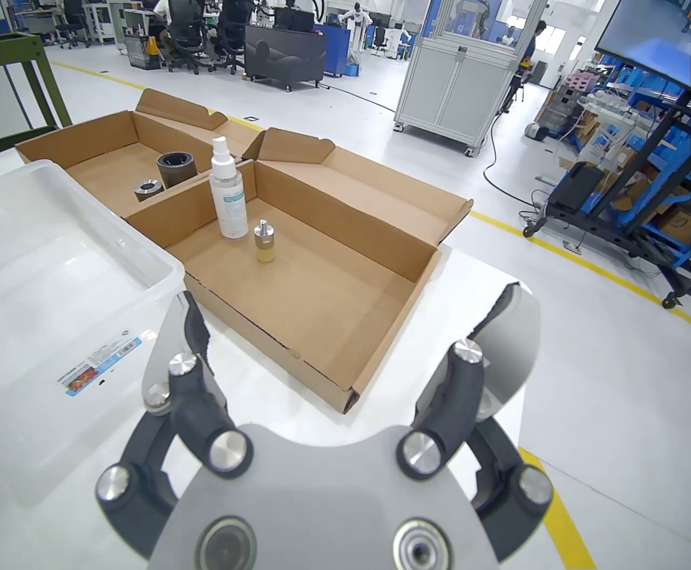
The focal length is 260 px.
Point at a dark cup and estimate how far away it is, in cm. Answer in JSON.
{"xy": [175, 168], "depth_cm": 36.8}
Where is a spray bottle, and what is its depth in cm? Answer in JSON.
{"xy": [228, 195], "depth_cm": 32.3}
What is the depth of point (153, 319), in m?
0.210
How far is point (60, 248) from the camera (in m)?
0.333
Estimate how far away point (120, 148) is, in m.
0.511
